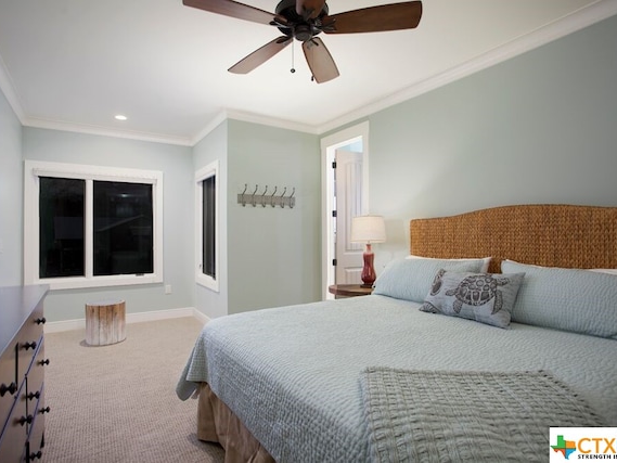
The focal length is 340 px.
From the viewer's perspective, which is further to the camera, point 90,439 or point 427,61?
point 427,61

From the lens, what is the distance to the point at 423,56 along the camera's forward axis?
8.64 ft

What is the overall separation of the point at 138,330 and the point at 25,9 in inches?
131

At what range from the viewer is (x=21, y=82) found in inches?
120

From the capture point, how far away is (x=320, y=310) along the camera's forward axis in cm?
212

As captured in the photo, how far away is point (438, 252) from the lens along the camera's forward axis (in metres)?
2.86

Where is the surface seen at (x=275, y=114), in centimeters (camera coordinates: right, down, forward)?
(-37, -134, 392)

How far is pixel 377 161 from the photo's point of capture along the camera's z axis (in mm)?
3566

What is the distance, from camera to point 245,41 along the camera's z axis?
240 cm

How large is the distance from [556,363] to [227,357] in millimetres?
1351

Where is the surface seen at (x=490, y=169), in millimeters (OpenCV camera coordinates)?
(1375, -467, 2595)

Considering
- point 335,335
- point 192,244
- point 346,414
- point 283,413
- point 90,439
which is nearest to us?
point 346,414

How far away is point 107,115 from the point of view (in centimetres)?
387

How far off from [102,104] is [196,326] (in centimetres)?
274

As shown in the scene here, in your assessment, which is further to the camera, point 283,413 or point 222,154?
point 222,154

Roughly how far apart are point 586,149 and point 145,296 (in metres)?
4.83

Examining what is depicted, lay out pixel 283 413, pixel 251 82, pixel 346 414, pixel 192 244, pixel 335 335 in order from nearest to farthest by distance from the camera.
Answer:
1. pixel 346 414
2. pixel 283 413
3. pixel 335 335
4. pixel 251 82
5. pixel 192 244

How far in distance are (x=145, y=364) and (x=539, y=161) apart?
3.55 metres

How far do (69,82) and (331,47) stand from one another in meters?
2.34

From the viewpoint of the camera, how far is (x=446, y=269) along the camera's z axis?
233cm

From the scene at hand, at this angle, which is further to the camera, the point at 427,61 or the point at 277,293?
the point at 277,293

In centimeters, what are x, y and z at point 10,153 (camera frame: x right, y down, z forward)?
(-295, -77, 337)

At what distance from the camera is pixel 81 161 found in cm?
423
